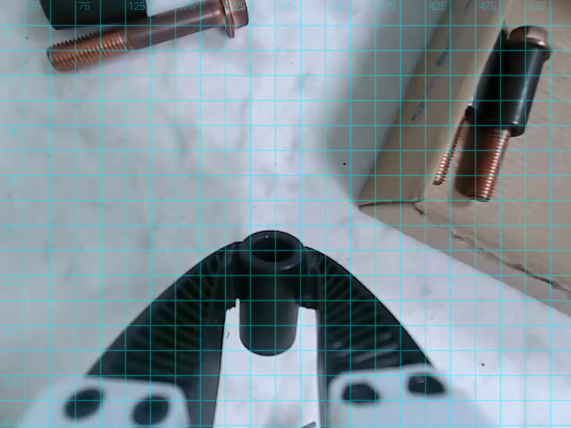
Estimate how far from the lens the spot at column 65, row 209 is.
14.6 centimeters
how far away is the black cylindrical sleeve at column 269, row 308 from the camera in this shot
12.2 centimeters
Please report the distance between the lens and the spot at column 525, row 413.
16.9 centimeters
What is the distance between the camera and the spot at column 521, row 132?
16.0 centimeters
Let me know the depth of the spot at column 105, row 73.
15.1 centimeters
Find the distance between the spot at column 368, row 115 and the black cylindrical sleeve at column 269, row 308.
9.0 centimeters
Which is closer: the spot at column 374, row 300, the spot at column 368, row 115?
the spot at column 374, row 300
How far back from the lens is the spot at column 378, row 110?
16.6 centimeters
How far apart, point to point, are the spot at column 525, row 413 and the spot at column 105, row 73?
21.6 centimeters
